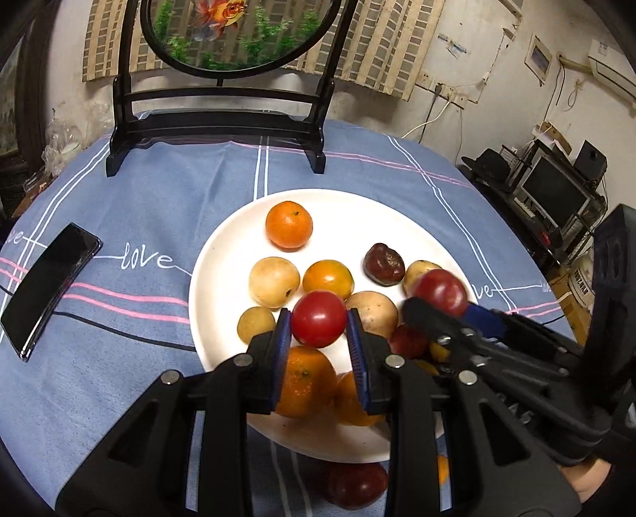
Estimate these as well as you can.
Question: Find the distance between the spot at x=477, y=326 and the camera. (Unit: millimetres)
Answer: 135 mm.

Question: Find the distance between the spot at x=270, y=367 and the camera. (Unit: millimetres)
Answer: 76 mm.

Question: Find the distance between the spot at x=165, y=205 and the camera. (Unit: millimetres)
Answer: 228 mm.

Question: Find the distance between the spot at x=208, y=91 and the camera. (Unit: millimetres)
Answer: 284 mm.

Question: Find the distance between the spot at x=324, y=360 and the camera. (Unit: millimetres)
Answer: 131 mm.

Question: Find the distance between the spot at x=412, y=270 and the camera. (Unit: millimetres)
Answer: 218 mm.

